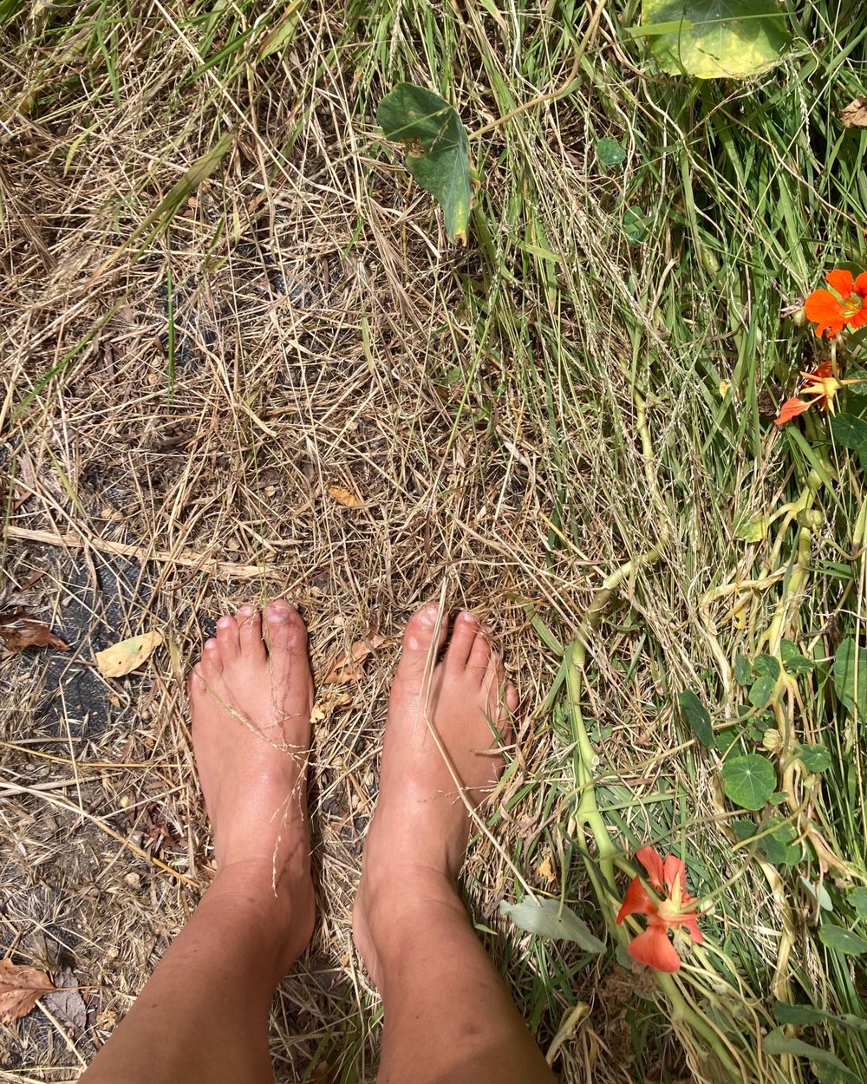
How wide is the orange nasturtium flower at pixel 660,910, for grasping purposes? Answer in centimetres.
4.5 cm
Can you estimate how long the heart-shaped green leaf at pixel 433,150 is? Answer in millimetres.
106 mm
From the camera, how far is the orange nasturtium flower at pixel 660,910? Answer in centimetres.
60.5 cm
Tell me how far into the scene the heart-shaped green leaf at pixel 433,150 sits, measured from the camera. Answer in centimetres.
64.8 cm
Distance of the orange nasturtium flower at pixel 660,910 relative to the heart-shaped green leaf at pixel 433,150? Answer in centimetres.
47.5 cm
